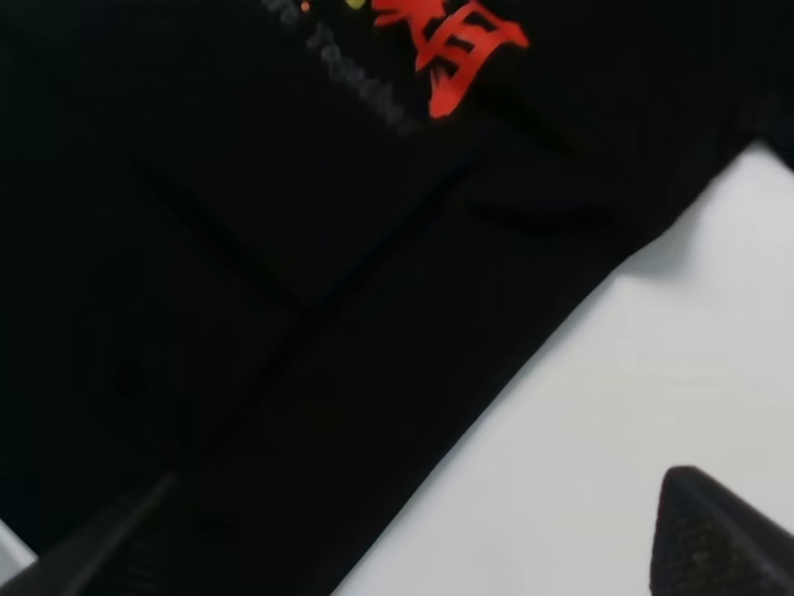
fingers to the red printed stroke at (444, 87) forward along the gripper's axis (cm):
25.5
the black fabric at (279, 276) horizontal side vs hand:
left
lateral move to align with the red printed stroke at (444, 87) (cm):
right 1.9
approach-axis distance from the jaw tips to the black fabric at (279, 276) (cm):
20.8
